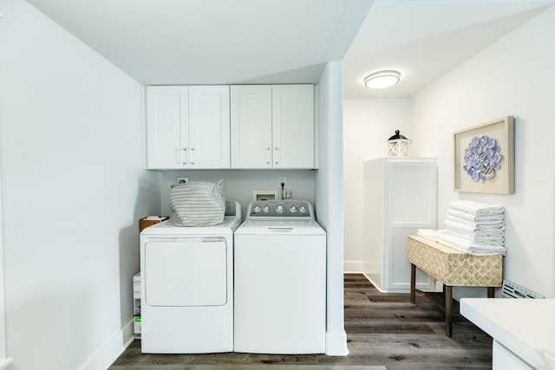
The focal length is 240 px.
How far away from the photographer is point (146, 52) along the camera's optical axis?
5.42 ft

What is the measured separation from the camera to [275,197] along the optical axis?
2.63 metres

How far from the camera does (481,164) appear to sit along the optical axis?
82.5 inches

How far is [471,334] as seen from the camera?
201cm

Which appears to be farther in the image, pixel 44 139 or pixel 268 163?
pixel 268 163

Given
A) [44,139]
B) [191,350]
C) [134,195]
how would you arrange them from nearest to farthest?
[44,139], [191,350], [134,195]

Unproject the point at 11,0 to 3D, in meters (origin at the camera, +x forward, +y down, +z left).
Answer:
(1.14, -0.87, 1.26)

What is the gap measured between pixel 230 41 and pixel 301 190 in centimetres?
157

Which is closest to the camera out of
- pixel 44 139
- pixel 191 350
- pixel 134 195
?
pixel 44 139

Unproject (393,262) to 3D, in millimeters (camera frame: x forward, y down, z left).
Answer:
(2754, 894, -1326)

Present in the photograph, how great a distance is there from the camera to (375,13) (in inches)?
64.4

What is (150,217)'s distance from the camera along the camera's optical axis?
2.22 m

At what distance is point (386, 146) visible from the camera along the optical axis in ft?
10.5

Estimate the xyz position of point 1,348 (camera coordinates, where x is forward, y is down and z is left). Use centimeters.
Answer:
(106, 72, 122)

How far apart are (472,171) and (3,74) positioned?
10.7 ft

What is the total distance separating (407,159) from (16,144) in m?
3.14

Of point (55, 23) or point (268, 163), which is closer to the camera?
point (55, 23)

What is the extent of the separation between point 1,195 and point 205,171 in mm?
1595

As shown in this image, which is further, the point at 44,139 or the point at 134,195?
the point at 134,195

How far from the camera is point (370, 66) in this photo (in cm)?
239

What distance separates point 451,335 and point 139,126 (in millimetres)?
3225

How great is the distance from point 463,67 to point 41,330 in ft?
12.3

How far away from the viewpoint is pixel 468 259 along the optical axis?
1954 mm
